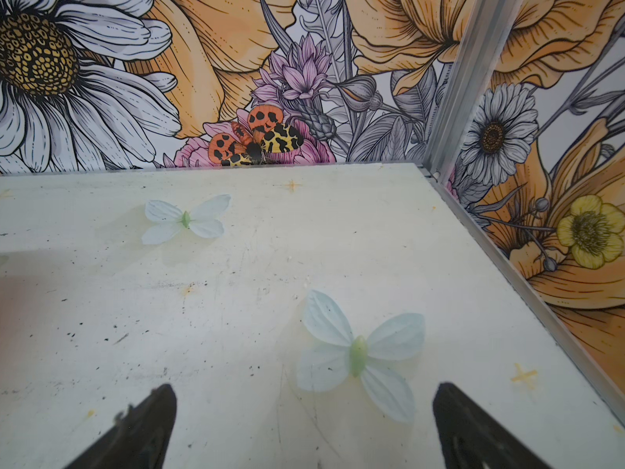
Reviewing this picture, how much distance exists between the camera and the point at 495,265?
0.28 m

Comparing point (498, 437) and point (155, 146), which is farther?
point (155, 146)

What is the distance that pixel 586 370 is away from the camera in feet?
0.67

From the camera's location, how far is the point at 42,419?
163 millimetres

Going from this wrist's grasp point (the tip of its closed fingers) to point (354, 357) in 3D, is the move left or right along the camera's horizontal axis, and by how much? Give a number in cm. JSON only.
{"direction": "right", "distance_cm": 3.6}

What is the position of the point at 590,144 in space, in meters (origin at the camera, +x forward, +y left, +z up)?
(0.263, -0.268, 0.081)

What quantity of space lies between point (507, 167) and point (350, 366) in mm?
327

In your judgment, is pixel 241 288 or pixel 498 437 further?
pixel 241 288

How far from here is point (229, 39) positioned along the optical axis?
0.34 metres

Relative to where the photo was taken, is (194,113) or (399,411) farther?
(194,113)

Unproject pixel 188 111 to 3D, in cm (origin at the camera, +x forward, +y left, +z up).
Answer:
(38.6, 18.3, 16.7)

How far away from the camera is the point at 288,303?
234mm

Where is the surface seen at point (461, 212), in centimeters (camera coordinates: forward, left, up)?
(33.4, -18.6, 2.5)

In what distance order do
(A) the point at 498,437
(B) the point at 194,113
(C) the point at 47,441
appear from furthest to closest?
(B) the point at 194,113, (C) the point at 47,441, (A) the point at 498,437

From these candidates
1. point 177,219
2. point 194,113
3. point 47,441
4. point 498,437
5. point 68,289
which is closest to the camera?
point 498,437

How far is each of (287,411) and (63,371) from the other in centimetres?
16.7

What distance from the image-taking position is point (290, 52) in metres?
0.36

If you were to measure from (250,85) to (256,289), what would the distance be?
0.28 metres

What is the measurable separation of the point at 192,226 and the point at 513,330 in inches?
12.97

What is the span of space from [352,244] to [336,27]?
0.27 m

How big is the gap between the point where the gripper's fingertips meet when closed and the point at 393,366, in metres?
0.13

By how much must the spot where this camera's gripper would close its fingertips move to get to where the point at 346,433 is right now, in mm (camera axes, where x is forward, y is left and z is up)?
(75, -25, -67)

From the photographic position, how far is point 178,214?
31.2 centimetres

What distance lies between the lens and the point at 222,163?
0.44 metres

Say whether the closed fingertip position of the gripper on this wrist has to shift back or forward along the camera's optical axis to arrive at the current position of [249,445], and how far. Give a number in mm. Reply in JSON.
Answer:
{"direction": "forward", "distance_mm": 68}

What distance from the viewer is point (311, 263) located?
0.27 m
